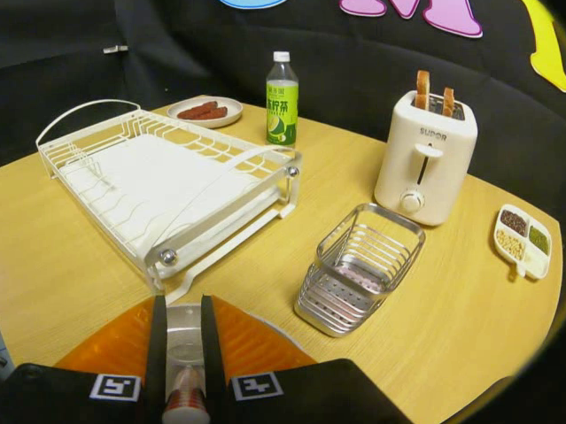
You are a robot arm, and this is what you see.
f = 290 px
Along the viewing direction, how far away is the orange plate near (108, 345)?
Approximately 0.083 m
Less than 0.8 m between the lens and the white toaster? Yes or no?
Yes
